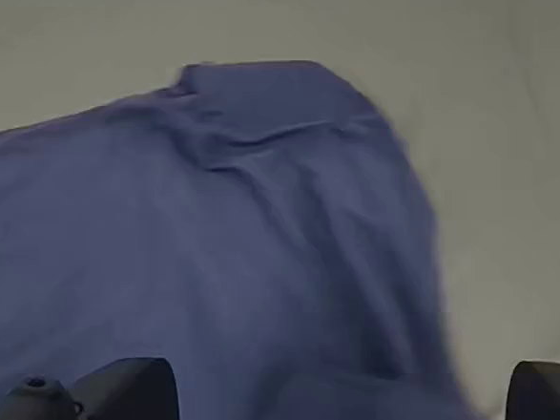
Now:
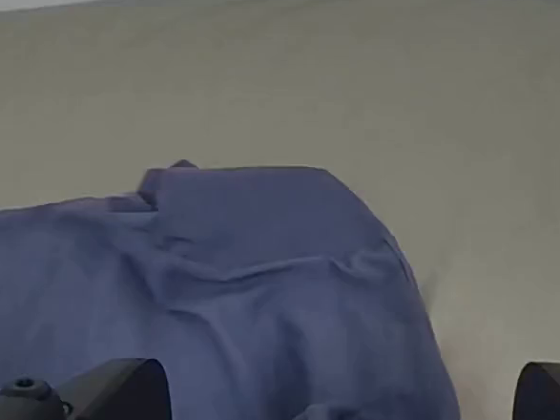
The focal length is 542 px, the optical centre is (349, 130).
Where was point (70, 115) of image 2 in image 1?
[91, 46]
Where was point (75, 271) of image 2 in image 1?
[131, 152]
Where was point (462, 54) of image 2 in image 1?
out of view
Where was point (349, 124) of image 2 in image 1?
[332, 33]
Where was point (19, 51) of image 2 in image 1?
[27, 2]
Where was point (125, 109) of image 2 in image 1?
[140, 36]
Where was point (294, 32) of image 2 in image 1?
out of view
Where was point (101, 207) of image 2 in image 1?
[149, 98]
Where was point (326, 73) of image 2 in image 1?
out of view
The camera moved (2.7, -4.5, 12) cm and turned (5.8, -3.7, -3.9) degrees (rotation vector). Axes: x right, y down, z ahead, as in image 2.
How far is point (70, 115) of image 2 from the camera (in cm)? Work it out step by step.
Same point in image 1: (91, 46)
Lens distortion: too large to triangulate
Estimated depth ≈ 54.8 cm
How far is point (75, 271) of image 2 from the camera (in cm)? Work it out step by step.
Same point in image 1: (131, 152)
Lens distortion: too large to triangulate
Estimated depth ≈ 34.0 cm
